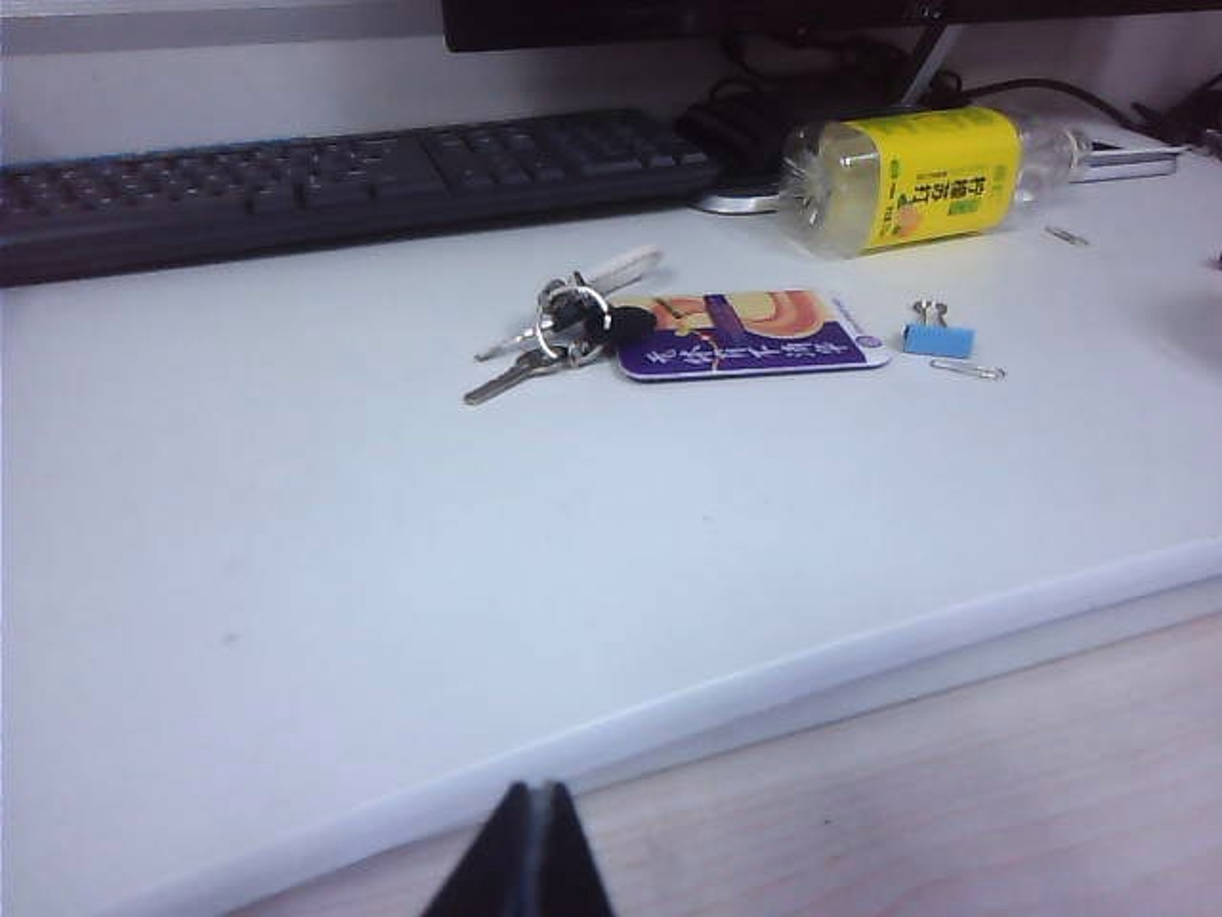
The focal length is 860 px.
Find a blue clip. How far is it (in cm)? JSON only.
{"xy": [940, 339], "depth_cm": 35.6}
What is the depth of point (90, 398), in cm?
32.1
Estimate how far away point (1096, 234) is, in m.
0.47
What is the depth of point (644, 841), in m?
0.25
